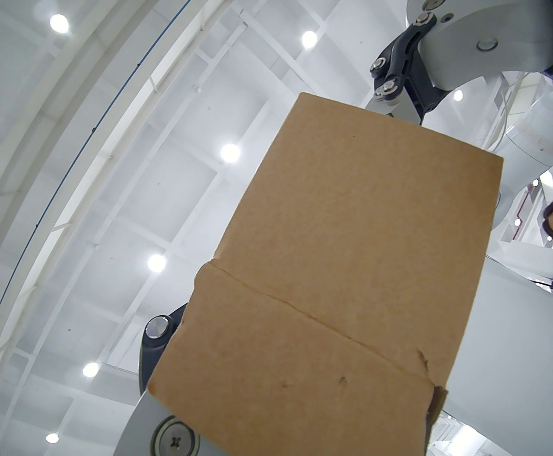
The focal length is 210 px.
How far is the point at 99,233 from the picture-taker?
11.514 feet

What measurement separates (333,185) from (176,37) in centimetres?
398.7

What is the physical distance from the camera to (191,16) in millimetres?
2771

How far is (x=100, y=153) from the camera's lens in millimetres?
2974

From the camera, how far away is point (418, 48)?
0.090 metres

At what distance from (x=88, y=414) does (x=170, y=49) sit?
21.309 ft

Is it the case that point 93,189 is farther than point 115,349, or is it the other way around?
point 115,349

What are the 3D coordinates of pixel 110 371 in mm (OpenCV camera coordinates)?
(-2900, 2888, 3821)

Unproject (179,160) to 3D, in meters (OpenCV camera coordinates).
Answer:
(-1.397, -1.015, 3.494)

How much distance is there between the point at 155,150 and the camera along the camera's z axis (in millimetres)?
3384

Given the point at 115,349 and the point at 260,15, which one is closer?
the point at 260,15

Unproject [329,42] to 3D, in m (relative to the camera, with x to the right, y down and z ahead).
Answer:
(1.137, -3.018, 3.278)

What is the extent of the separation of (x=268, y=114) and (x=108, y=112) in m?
2.375

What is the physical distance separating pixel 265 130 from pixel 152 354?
151.02 inches

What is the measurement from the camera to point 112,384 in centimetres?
383.4

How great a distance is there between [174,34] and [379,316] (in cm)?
404.7

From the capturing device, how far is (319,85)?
3415 millimetres

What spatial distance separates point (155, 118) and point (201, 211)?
5.432 ft

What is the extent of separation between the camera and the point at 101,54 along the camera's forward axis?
2837mm

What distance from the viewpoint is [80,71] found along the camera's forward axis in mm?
2778
